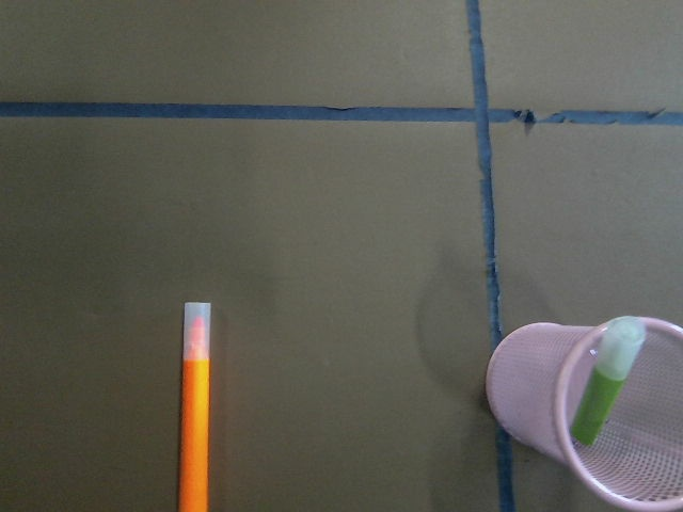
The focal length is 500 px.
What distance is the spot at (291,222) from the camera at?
331 millimeters
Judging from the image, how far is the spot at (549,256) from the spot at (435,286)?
82 millimeters
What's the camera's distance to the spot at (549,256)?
340 millimeters
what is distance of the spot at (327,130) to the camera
341 millimeters
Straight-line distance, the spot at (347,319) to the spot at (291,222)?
74 millimeters
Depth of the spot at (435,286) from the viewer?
332 millimeters
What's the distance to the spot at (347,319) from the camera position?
325 millimeters
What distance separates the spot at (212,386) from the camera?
314 millimeters
